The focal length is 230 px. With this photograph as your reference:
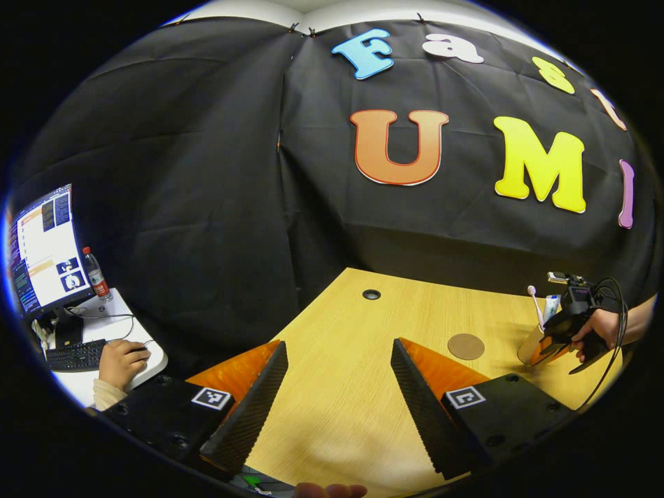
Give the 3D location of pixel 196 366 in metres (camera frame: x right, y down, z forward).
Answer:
(-0.534, 0.510, 0.621)

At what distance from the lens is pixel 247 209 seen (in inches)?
25.91

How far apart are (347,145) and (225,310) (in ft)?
2.41

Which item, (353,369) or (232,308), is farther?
(232,308)

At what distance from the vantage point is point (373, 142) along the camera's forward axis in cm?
58.7

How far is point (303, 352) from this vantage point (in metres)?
0.39

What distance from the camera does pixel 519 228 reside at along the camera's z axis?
0.46 metres

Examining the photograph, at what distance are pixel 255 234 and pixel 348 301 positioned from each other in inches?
15.08

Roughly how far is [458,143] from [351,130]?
330 mm

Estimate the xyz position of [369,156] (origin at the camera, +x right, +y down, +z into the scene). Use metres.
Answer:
(0.110, -0.318, 0.609)

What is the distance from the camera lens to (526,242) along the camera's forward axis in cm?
45.8

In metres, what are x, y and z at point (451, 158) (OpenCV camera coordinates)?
(0.329, -0.290, 0.506)

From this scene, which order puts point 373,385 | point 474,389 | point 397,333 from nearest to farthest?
1. point 474,389
2. point 373,385
3. point 397,333

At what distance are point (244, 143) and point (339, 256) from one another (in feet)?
1.79

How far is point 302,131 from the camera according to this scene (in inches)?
25.04

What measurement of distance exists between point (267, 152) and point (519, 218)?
0.81m

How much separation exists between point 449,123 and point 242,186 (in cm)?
65.6

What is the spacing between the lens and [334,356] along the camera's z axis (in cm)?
38.0

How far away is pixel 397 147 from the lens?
564 millimetres

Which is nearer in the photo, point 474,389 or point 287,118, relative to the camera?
point 474,389

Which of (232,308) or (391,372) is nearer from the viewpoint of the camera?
(391,372)

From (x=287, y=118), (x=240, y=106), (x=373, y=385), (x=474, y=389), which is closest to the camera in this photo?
(x=474, y=389)

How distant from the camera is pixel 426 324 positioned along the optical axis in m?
0.47
